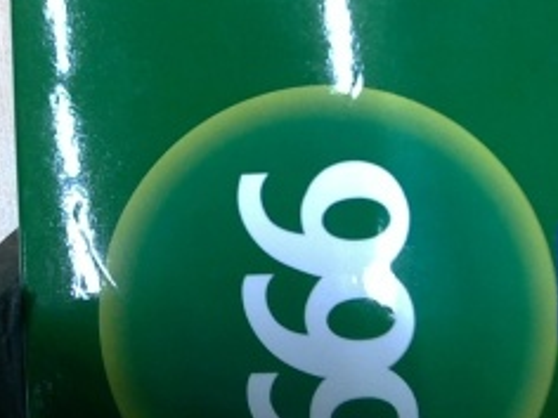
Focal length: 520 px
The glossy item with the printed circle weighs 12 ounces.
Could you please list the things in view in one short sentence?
There is a glossy green box-like item printed with a yellow-edged circle and large white characters, with a pale surface and something dark at the left edge.
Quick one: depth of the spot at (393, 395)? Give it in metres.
0.068 m
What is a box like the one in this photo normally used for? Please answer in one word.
Packaging
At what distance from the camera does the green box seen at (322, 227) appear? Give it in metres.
0.066 m
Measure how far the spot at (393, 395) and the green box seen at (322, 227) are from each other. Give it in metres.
0.024 m
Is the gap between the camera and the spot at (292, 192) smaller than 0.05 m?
no
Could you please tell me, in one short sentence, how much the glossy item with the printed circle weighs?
The glossy item weighs 12 ounces.
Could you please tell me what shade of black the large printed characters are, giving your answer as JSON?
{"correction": "The large printed characters are white, not black."}
